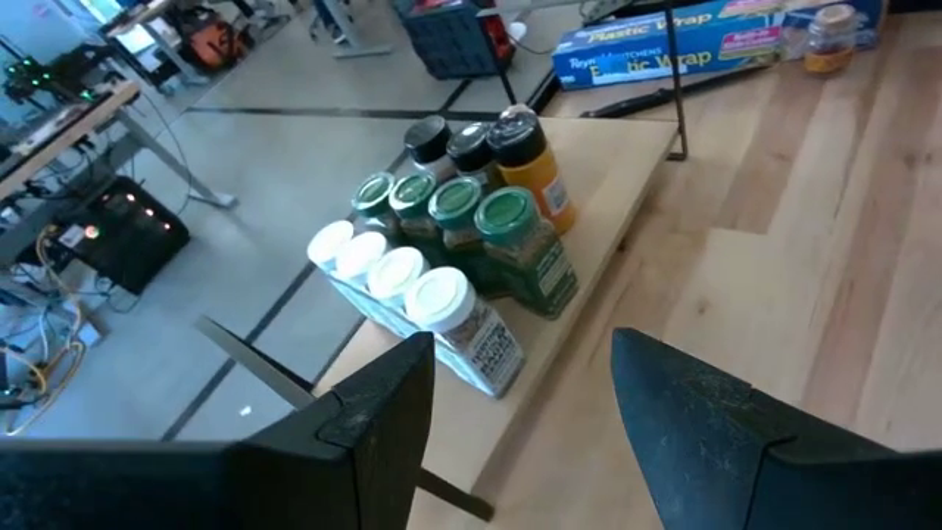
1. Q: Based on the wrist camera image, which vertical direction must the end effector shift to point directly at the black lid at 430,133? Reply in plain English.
As shown by the wrist cam, the gripper reaches the black lid at 430,133 in aim by moving up.
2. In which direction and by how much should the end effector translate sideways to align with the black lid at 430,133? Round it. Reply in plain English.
Seen from the wrist camera, the black lid at 430,133 is offset from the fingertips by 5 cm left.
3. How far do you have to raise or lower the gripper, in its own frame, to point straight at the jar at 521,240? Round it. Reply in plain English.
The up/down move of the end effector in its own frame that lines it up with the jar at 521,240 is 4 cm down.
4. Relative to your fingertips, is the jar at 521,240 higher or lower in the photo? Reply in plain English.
The jar at 521,240 is higher in the photo.
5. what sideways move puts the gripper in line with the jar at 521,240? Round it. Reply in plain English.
I need to move sideways to line up with the jar at 521,240, and the move is 2 cm right.
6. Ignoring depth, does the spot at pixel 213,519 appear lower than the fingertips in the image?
Yes.
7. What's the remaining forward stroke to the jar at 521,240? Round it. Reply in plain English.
The forward offset of the jar at 521,240 from the gripper's fingertips along the tool axis is 22 cm.
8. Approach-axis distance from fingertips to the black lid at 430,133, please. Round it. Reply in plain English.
Ignoring sideways offset, the black lid at 430,133 is ahead of the fingertips along the tool axis by 35 cm.
